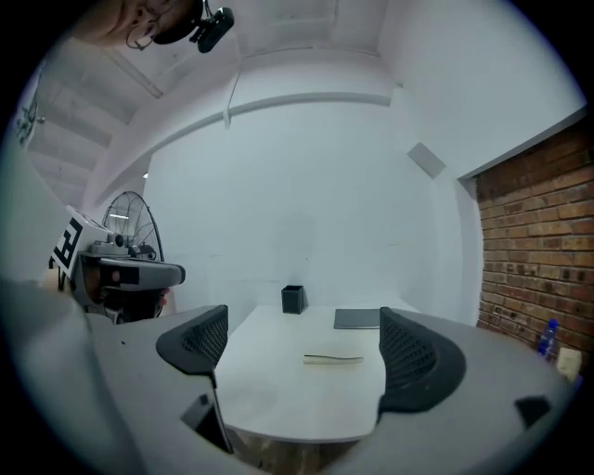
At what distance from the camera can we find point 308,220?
2.551 ft

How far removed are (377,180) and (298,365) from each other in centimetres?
96.4

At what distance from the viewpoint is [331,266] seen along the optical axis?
750mm

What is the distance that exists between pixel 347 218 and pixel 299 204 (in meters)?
0.28

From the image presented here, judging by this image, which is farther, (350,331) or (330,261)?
(330,261)

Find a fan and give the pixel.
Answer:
[129,218]

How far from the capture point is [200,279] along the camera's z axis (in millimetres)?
838

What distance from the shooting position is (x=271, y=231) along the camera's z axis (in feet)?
2.61

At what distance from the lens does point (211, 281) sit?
0.83 m

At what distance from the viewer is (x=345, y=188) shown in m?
0.77

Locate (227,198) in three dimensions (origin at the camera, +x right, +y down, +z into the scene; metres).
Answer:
(-0.467, -0.262, 0.840)

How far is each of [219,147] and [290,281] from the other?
110.9 cm

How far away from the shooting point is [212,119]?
2.895 ft

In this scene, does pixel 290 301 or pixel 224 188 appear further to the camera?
pixel 224 188

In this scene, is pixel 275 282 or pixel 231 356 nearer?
pixel 231 356

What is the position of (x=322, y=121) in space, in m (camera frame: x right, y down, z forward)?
(0.161, -0.819, 0.807)

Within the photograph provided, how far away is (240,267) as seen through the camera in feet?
2.64

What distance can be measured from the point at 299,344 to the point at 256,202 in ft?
2.48
